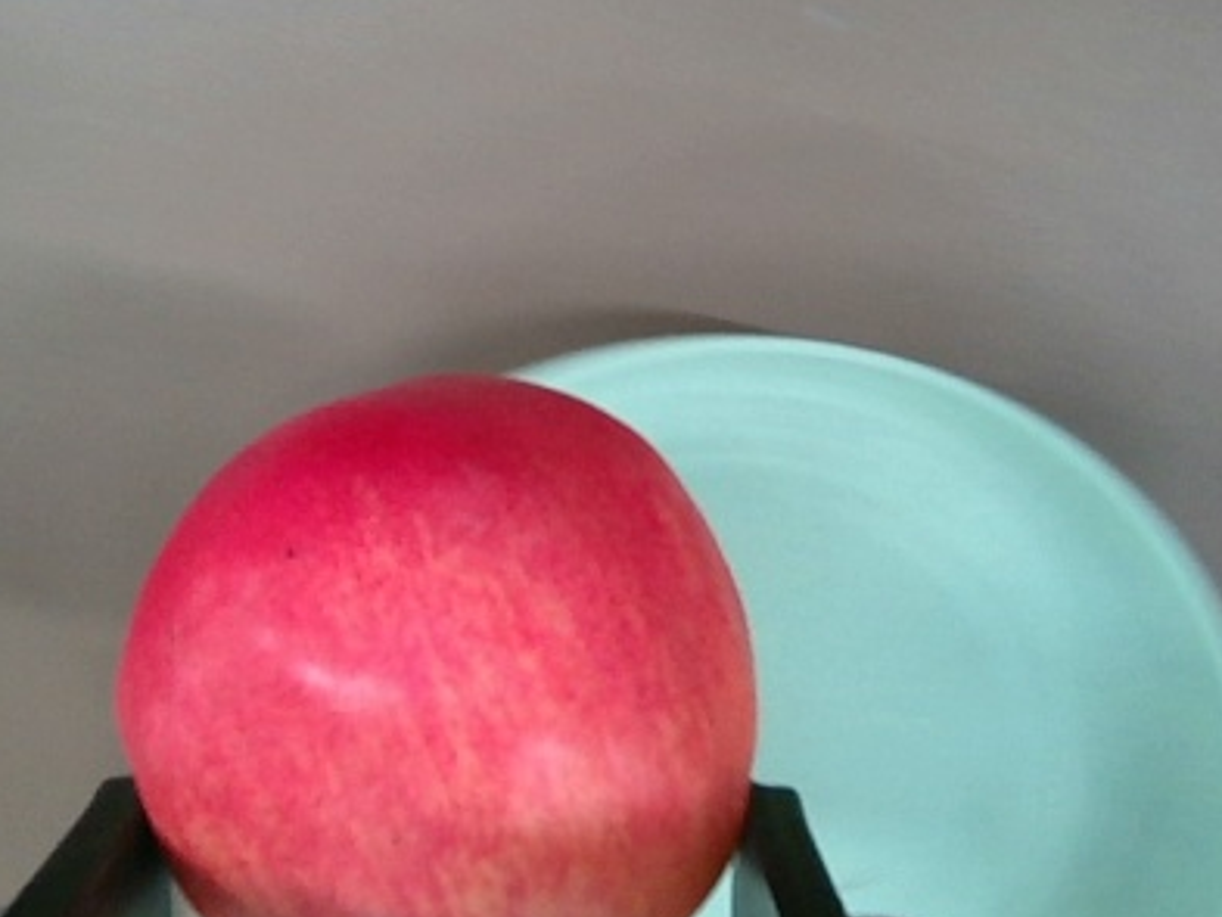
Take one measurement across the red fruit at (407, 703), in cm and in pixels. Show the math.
True size ~ 7.0 cm
Opposite edges: (118, 680), (754, 732)
Apparent size = sqrt((754 - 118)**2 + (732 - 680)**2) = 638 px
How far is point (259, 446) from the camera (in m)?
0.139
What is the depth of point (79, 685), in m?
0.289
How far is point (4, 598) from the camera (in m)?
0.285
